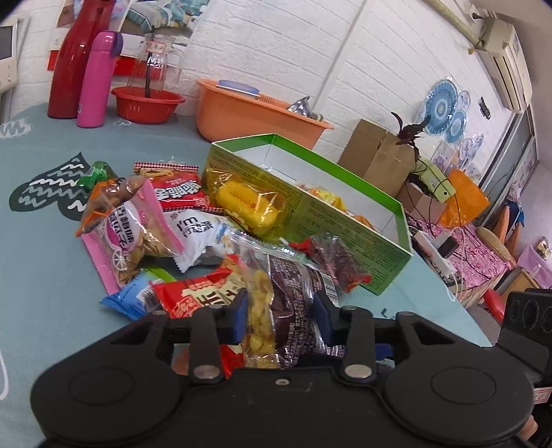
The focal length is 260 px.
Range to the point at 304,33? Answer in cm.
60.1
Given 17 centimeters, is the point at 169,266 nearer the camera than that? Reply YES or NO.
NO
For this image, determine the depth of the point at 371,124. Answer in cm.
85.4
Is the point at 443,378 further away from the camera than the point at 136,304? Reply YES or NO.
NO
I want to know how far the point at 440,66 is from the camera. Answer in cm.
83.2
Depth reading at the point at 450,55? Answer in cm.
79.8
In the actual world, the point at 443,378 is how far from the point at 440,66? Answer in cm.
133.8
